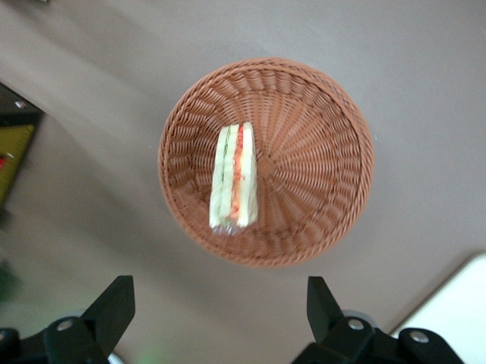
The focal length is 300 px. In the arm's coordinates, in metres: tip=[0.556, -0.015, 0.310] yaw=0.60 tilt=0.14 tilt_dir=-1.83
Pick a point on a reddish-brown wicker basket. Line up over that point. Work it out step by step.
Reddish-brown wicker basket: at (313, 140)
Going straight down, the gripper lands at: (252, 183)
Error right in the picture ≈ 0.081 m
Error up in the picture ≈ 0.046 m
Picture right, in the arm's axes = (cos(yaw), sin(yaw)) = (cos(0.60), sin(0.60)) = (0.825, 0.565)
Picture up, in the arm's axes = (-sin(yaw), cos(yaw)) = (-0.565, 0.825)
Move = error right * picture right + error up * picture up = 0.081 * (0.825, 0.565) + 0.046 * (-0.565, 0.825) = (0.041, 0.084) m
Goal = tip + move = (0.556, -0.015) + (0.041, 0.084) = (0.597, 0.069) m
Length of the move = sqrt(0.041^2 + 0.084^2) = 0.093 m
Lined up already (within 0.02 m)? 0.093 >= 0.02, so no
